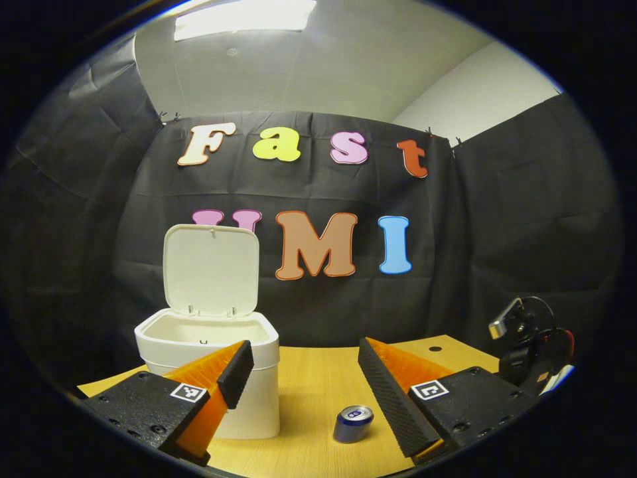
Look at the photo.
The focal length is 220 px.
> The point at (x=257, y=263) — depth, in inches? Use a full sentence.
From where the picture was taken, the point at (x=257, y=263) is about 15.8 in away.
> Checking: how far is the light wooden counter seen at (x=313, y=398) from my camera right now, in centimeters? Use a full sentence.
In this image, the depth of the light wooden counter seen at (x=313, y=398) is roughly 38.2 cm.
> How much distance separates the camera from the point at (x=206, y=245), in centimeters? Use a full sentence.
From the lens, the point at (x=206, y=245) is about 35.4 cm away.
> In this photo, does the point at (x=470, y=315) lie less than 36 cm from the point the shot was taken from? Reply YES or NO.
NO
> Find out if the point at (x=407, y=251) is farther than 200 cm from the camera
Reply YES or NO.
NO
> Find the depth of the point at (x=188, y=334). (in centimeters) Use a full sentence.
Looking through the camera, the point at (x=188, y=334) is about 32.8 cm away.
